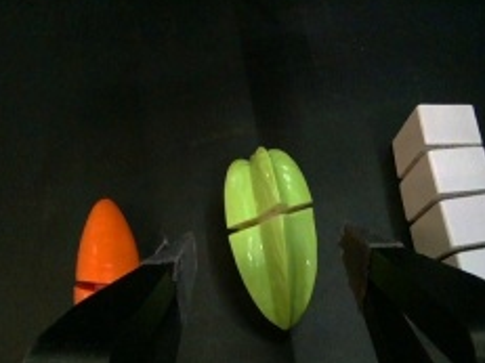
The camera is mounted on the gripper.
How wide does the starfruit measure? Approx. 4.6 centimeters
Let me know the depth of the white block. Approx. 18.1 centimeters
I need the actual distance from the starfruit at (276,236) to the white block at (452,189), not the on-screen one. Approx. 10.1 centimeters
